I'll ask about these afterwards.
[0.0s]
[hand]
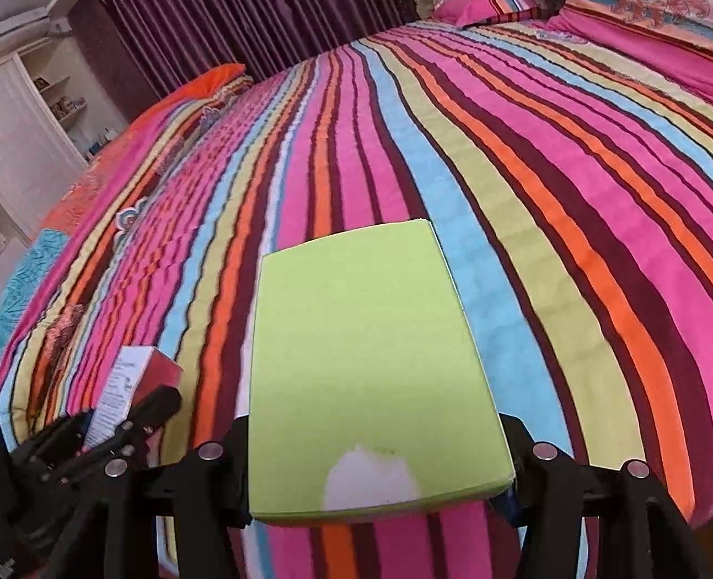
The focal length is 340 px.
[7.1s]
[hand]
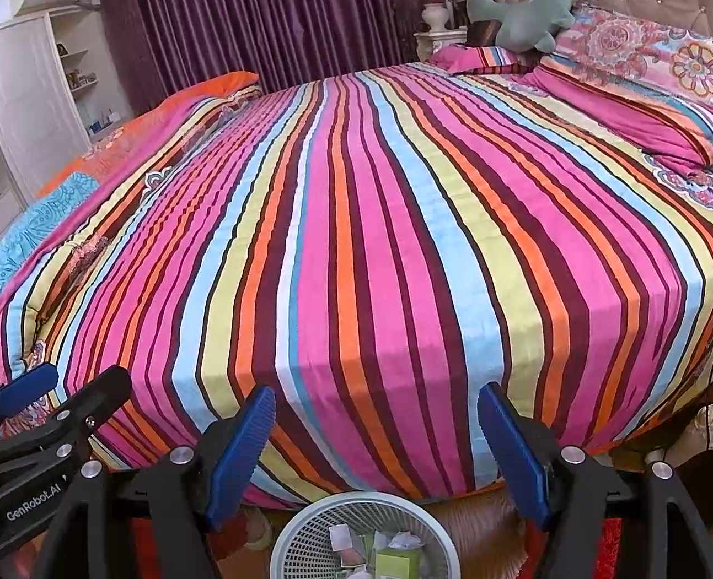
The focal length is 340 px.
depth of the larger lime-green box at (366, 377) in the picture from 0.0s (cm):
8
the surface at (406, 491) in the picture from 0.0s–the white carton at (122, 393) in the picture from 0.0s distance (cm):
18
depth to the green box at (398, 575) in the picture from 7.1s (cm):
35
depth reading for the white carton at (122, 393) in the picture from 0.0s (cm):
16
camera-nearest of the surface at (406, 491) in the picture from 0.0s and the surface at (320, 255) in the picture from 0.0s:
surface at (406, 491) in the picture from 0.0s
